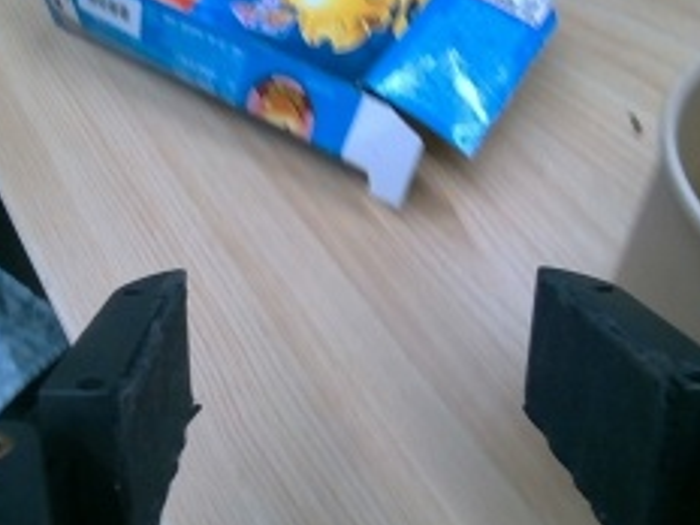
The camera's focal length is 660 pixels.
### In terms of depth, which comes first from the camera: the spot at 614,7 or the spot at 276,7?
spot at 276,7

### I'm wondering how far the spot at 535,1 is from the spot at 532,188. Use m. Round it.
0.07

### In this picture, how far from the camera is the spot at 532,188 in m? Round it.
0.22

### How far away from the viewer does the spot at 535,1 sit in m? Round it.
0.24

